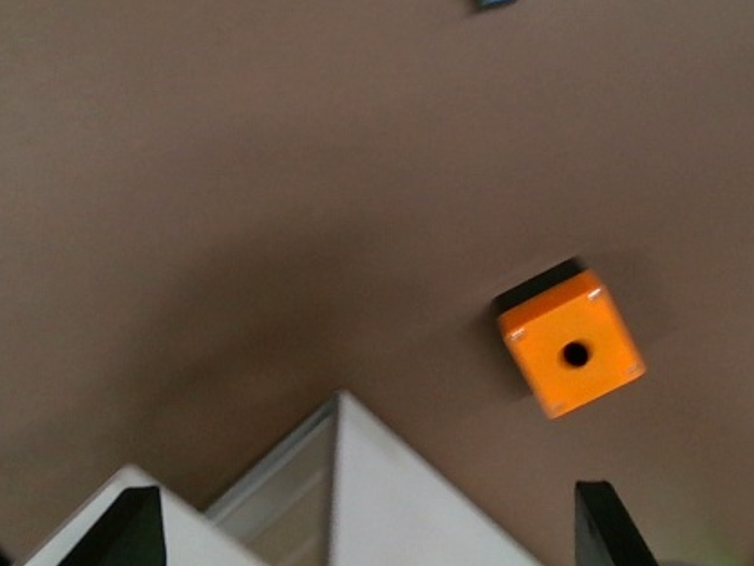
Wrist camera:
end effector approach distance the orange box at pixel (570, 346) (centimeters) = 32.9
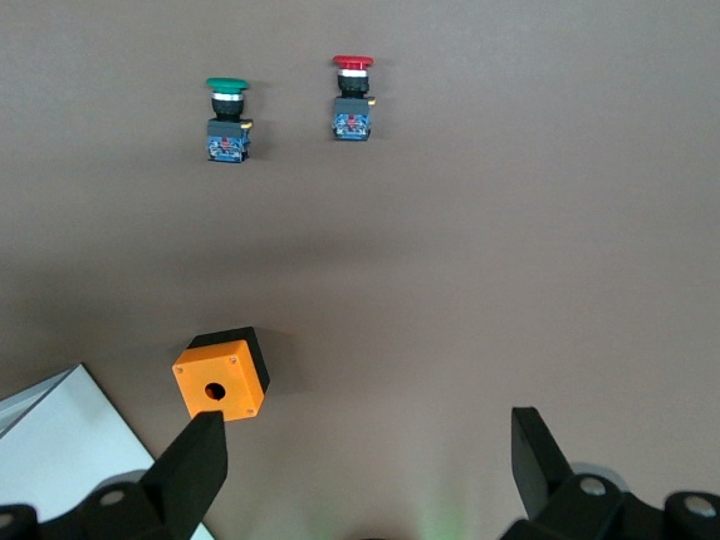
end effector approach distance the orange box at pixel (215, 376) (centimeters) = 33.8
